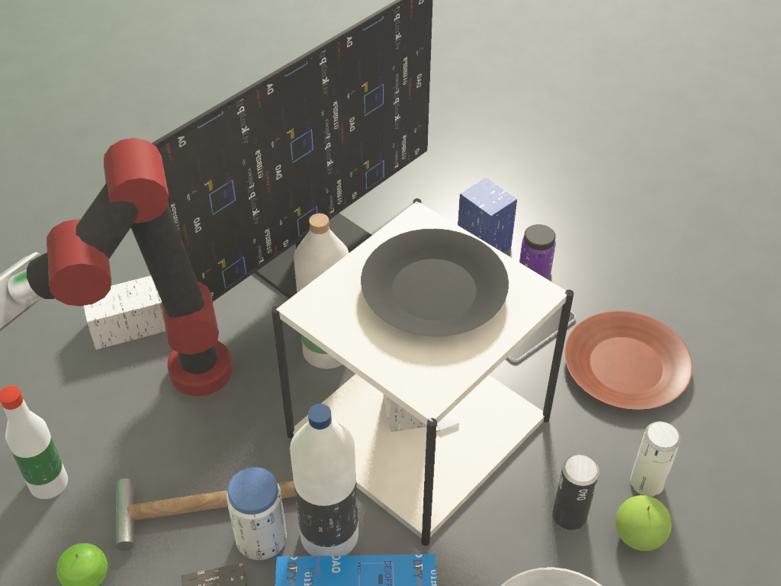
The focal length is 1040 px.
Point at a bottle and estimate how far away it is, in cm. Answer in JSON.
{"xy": [32, 446], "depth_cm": 152.3}
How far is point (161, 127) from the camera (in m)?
2.244
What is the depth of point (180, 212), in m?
1.607
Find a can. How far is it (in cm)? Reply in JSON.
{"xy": [654, 458], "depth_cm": 154.9}
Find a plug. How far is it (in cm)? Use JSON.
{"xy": [447, 423], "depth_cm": 169.1}
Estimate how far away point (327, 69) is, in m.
1.695
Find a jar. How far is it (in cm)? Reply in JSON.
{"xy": [538, 249], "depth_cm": 187.3}
